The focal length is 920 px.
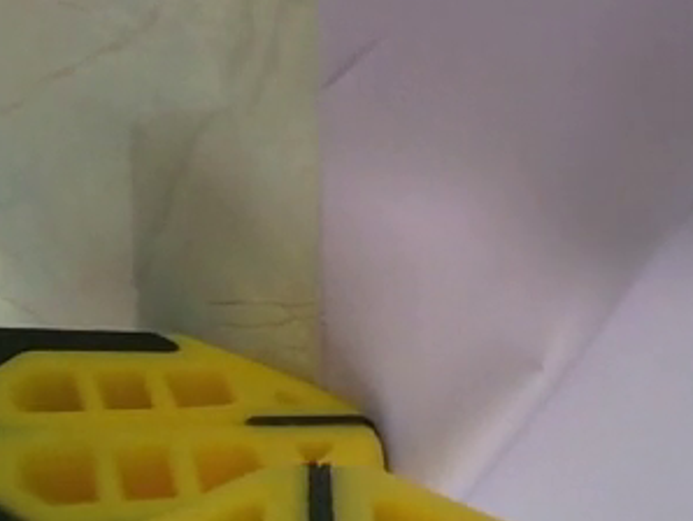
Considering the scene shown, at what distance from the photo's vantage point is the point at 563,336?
0.128 meters

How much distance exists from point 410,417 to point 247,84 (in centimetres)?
5.9

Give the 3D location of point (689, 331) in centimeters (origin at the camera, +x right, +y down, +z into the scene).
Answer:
(4.3, 0.9, 11.8)

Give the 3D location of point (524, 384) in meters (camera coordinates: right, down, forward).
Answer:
(0.025, 0.018, 0.135)

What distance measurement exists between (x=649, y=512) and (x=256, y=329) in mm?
68

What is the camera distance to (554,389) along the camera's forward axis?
133mm

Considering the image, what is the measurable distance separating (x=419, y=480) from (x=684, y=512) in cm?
4.2

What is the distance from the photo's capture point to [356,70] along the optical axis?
0.126 metres

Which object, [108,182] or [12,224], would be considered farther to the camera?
[12,224]

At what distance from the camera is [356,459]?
0.472ft

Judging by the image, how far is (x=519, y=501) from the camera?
0.477 feet

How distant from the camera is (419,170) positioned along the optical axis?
5.06 inches

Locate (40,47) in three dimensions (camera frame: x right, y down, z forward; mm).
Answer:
(-55, -38, 159)

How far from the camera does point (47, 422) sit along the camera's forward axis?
129 mm

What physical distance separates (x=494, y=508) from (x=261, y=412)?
0.040 meters

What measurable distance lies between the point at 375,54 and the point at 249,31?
0.021m

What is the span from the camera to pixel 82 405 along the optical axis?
0.137m

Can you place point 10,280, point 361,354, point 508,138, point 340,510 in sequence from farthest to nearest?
point 10,280 → point 361,354 → point 508,138 → point 340,510

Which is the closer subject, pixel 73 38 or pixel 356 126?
pixel 356 126

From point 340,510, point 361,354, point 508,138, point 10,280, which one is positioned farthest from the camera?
point 10,280

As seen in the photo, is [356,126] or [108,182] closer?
[356,126]

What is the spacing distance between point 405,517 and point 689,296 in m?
0.053

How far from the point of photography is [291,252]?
14.8cm
